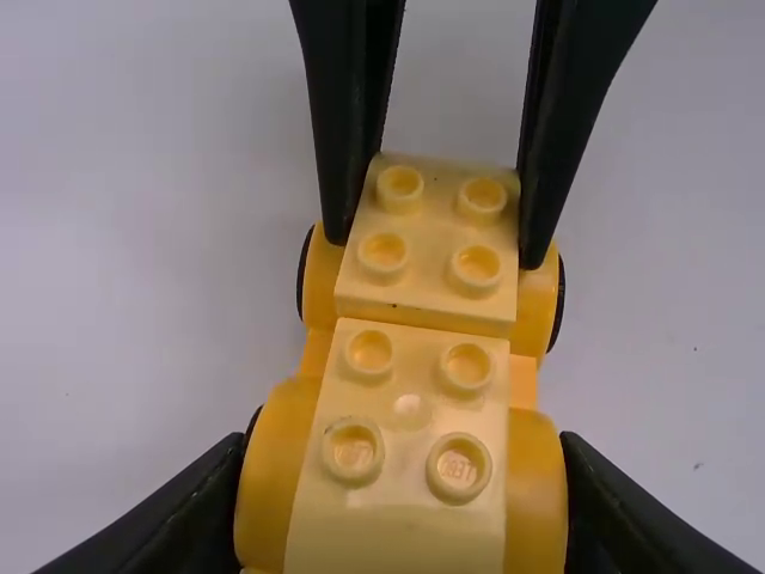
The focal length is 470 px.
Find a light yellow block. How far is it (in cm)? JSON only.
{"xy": [399, 495], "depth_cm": 7.0}
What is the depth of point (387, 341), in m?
0.081
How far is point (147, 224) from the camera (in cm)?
14.6
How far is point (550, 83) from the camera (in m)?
0.074
